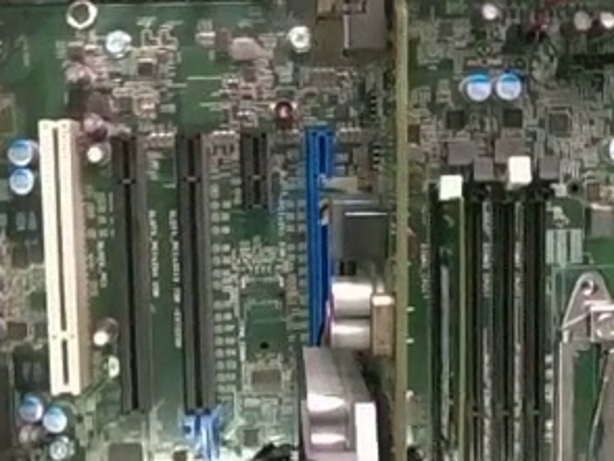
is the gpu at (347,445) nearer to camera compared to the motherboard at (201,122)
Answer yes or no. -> Yes.
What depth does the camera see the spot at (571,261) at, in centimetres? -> 27.0cm.
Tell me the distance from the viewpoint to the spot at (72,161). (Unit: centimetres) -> 25.5cm.
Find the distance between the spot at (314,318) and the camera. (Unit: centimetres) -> 26.6cm.
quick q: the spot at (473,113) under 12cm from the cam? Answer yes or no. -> No.
